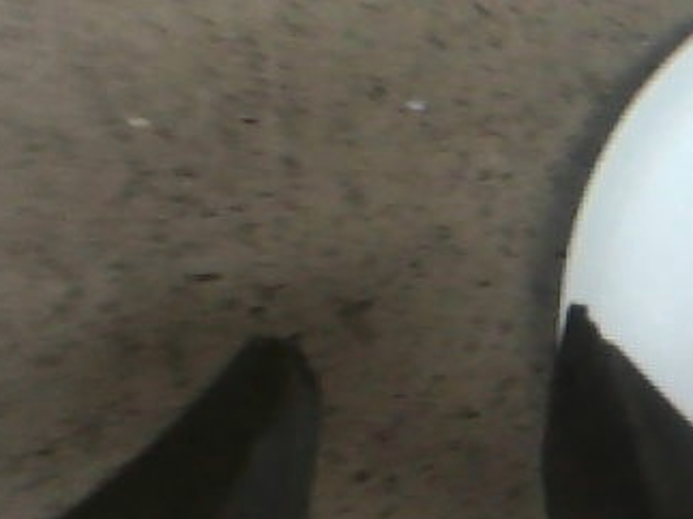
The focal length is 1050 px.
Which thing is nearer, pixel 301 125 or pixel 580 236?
pixel 580 236

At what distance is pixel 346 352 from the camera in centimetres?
22.1

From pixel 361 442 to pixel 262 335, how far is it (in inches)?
1.17

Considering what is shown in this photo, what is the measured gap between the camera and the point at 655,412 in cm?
10.1

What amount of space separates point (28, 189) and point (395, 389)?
86 millimetres

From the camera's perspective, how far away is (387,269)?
0.736 ft

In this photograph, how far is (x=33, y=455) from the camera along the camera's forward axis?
21.6 centimetres

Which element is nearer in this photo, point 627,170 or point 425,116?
point 627,170

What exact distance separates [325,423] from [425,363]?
2.4 centimetres

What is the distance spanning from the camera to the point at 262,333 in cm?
22.1

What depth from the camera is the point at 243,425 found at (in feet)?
0.33

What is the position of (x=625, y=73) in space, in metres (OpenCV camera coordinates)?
(0.063, -0.042, 0.233)

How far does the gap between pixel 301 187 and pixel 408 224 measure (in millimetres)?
24

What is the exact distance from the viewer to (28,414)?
21.7 cm

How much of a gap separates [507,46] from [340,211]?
0.176ft

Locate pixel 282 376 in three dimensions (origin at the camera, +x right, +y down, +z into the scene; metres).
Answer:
(-0.007, 0.012, 0.112)

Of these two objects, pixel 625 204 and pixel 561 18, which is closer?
pixel 625 204

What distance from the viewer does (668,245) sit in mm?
221

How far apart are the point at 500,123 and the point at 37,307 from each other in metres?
0.10

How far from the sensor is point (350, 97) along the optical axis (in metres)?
0.23

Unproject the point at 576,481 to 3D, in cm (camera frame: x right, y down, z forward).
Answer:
(2.5, 2.4, 11.6)
